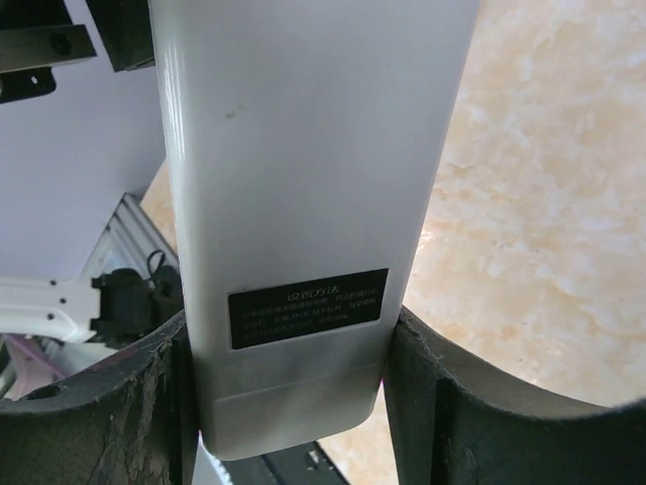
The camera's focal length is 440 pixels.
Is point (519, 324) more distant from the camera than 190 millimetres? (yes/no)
Yes.
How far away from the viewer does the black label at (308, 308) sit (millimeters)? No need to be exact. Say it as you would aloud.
Ninety-eight millimetres.
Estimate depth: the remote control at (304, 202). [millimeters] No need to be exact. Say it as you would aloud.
Eighty-three millimetres.
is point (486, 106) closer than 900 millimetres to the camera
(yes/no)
Yes.
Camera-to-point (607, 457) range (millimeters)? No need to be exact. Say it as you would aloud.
Forty-two millimetres.
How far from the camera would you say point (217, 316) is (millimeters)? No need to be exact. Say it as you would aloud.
Ninety-one millimetres.
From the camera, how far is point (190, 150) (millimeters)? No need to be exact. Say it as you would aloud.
Seventy-one millimetres.
